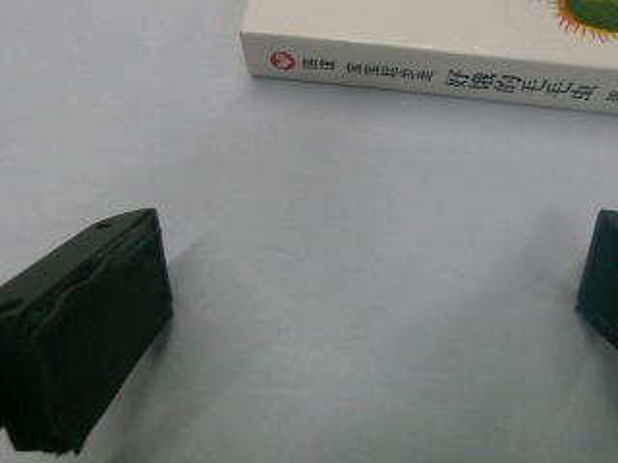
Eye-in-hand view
**Find which of the spot at pixel [238, 436] and the spot at pixel [159, 64] lies farther from the camera. Return JSON.**
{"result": "spot at pixel [159, 64]"}

**Which has more distance from the camera: the spot at pixel [165, 105] or the spot at pixel [304, 319]? Return JSON.**
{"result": "spot at pixel [165, 105]"}

**Give the depth of the spot at pixel [597, 402] relative to the camera. Report lengths in centimeters. Return JSON.**
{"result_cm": 8.2}

**Looking at this photo, what's the depth of the spot at pixel [458, 388]? Report lengths in centimeters. Return JSON.**
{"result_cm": 8.6}

